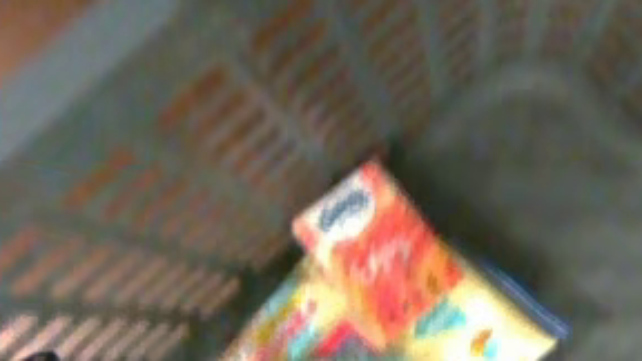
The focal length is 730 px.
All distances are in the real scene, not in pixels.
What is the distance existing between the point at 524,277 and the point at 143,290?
204mm

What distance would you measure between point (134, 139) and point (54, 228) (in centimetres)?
3.8

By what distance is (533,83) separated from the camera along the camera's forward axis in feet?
1.360

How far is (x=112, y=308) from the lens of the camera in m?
0.317

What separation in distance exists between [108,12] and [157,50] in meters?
0.016

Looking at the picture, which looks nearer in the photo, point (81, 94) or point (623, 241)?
point (81, 94)

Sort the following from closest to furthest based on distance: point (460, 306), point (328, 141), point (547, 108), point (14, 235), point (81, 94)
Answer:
1. point (81, 94)
2. point (14, 235)
3. point (328, 141)
4. point (460, 306)
5. point (547, 108)

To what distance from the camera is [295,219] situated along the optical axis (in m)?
0.393

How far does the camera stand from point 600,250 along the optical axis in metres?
0.395

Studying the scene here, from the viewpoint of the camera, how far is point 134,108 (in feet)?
0.715

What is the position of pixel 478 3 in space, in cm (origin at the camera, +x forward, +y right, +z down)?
(33.2, 7.4, -8.4)

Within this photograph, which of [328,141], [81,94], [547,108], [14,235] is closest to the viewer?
[81,94]

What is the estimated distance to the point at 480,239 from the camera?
40.9 centimetres

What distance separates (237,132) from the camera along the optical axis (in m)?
0.271

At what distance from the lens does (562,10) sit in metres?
0.370

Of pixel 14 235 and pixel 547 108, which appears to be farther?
pixel 547 108

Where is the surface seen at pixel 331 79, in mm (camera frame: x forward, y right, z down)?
(292, 5, -41)

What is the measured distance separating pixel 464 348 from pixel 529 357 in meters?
0.034

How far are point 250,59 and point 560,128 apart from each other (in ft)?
0.777

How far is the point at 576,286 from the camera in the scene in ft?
1.293

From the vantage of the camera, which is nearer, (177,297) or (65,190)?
(65,190)

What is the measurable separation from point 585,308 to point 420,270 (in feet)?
0.319

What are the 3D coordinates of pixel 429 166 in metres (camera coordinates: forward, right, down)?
(0.419, 0.064, -0.009)
